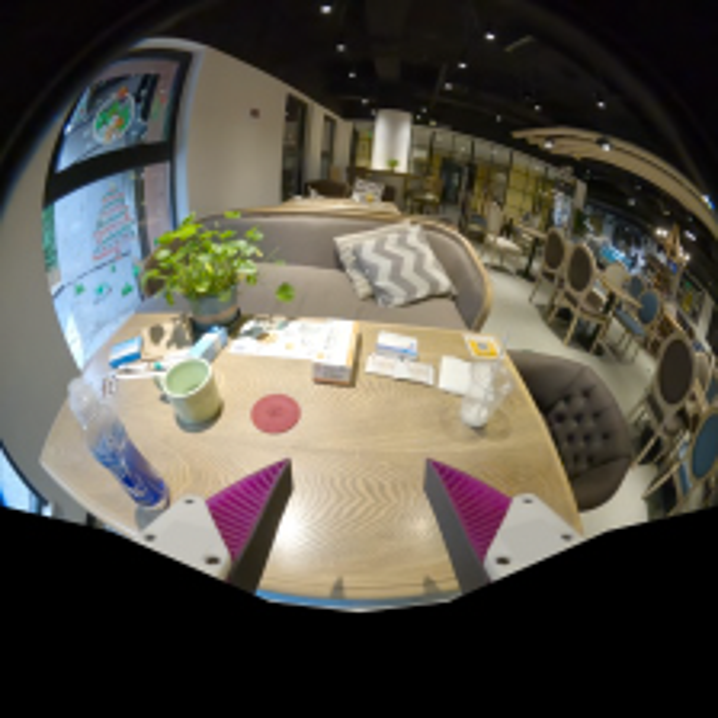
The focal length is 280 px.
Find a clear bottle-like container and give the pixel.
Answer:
[120, 450]

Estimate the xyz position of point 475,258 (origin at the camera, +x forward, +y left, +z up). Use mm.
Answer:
(1246, -571, 493)

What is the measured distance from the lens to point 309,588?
10.07 inches

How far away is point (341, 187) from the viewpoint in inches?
132.81

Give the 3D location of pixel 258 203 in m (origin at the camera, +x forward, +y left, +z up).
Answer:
(2.569, 1.120, 1.678)

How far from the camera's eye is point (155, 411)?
43.6 cm

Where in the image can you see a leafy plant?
(203, 264)

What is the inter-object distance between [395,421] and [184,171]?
2036 millimetres

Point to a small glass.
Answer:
[475, 405]

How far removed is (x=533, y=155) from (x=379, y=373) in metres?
6.706

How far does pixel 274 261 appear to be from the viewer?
5.038 feet

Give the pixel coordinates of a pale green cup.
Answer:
(190, 389)

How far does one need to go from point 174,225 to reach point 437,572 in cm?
226.7

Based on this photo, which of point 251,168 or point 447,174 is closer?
point 251,168

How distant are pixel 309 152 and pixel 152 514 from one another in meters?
5.000

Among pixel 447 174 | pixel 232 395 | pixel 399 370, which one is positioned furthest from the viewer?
pixel 447 174

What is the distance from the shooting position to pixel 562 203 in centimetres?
443.3

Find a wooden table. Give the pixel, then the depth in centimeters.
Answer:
(354, 482), 39.3 centimeters

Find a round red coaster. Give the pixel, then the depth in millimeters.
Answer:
[277,411], 484 millimeters

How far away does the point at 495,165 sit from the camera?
14.938 ft

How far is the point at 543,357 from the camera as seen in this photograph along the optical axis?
2.915 feet

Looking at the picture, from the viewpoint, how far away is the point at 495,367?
1.531 feet

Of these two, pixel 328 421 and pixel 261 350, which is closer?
pixel 328 421
